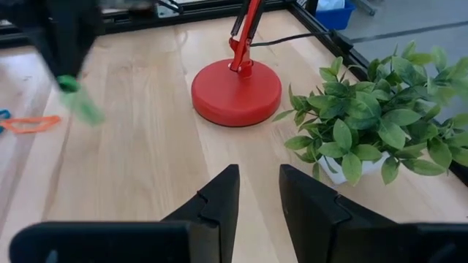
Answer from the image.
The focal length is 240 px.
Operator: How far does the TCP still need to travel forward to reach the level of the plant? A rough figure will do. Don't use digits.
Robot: nine centimetres
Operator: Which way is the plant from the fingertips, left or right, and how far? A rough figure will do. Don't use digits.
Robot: nine centimetres to the right
